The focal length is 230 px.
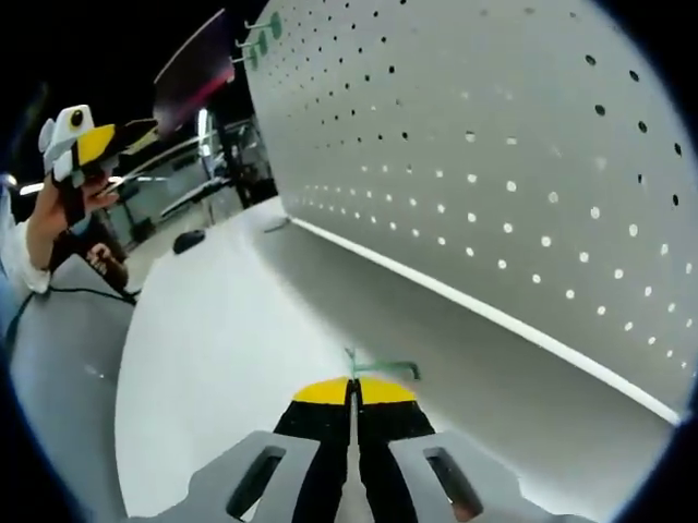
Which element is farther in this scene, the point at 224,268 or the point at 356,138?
the point at 224,268

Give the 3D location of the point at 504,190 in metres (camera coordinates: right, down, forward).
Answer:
(0.085, -0.045, 0.104)

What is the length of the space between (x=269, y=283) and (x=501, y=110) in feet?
0.87

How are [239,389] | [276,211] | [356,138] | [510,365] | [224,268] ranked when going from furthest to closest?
[276,211] > [224,268] > [356,138] > [239,389] > [510,365]

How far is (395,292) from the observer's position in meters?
0.20

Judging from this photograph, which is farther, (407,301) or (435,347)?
(407,301)

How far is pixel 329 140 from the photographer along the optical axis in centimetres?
20.8

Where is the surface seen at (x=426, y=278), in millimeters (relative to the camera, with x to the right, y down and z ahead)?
(66, 8, 199)

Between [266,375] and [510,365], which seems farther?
[266,375]

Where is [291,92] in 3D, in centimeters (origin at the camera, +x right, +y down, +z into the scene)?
(-7.3, -21.3, 20.9)

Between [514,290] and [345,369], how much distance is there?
0.418 ft

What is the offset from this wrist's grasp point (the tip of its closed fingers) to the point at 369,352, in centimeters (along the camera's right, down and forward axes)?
(0.0, 0.3, 2.8)

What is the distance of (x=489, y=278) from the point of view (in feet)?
0.47

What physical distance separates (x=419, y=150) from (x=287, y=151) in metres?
0.23

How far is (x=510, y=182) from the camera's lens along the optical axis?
0.324 ft

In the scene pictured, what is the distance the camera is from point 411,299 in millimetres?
192

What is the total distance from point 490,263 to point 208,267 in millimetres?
389

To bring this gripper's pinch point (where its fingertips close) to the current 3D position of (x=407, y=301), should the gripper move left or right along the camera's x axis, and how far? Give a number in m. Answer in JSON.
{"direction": "right", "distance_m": 0.035}

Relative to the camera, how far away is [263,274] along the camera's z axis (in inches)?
10.93

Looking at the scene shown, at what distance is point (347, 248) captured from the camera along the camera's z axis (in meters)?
0.29

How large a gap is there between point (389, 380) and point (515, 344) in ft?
0.31

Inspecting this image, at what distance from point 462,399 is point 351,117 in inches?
8.90

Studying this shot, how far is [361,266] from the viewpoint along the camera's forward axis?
0.815 ft

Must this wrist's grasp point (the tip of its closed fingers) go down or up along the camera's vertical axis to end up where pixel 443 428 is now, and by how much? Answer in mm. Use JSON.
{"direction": "down", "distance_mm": 33}

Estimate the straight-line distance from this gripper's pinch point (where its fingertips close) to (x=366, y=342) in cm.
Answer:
3.6

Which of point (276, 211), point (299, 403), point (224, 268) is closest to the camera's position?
point (299, 403)

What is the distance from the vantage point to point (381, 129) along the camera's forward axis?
15.2 centimetres
